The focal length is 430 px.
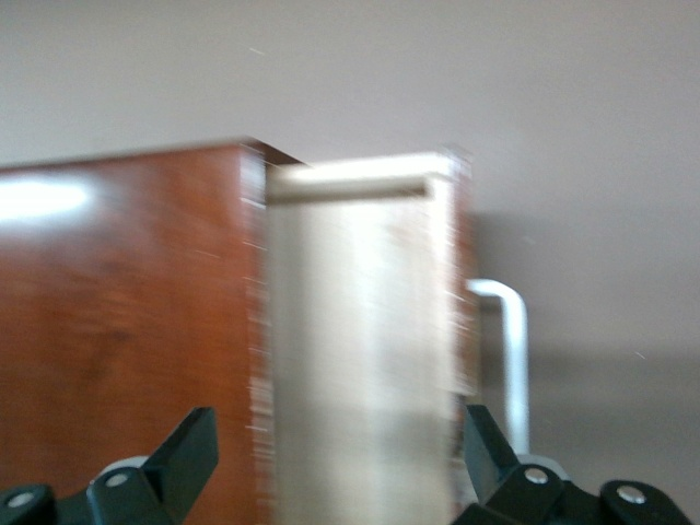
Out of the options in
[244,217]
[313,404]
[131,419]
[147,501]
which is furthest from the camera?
[313,404]

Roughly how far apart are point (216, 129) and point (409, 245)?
307 mm

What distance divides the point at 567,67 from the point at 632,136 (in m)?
0.087

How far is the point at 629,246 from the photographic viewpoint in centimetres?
38.2

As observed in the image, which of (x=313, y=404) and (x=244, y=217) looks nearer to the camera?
(x=244, y=217)

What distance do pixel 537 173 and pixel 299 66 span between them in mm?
272

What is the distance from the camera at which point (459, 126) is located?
41.6 cm

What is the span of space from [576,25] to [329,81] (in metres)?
0.240

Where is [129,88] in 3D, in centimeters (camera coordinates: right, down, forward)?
(-27.3, -21.9, 51.3)

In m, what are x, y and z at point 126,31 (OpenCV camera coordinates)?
(-0.276, -0.287, 0.511)

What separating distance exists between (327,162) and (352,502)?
1.050 ft

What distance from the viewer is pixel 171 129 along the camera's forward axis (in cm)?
50.1

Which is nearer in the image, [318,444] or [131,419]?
[131,419]

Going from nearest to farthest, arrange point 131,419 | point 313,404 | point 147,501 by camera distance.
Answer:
1. point 147,501
2. point 131,419
3. point 313,404

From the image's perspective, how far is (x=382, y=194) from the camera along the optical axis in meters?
0.297

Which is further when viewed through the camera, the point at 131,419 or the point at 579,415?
the point at 579,415

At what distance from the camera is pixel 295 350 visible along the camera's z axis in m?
0.307

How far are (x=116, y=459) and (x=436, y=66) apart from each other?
1.412 ft

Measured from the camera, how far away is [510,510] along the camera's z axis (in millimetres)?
90

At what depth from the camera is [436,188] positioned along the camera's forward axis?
26.5 centimetres

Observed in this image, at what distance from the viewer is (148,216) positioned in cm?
26.5

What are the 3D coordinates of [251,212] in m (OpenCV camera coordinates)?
(-0.060, -0.032, 0.248)

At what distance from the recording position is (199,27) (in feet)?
1.592
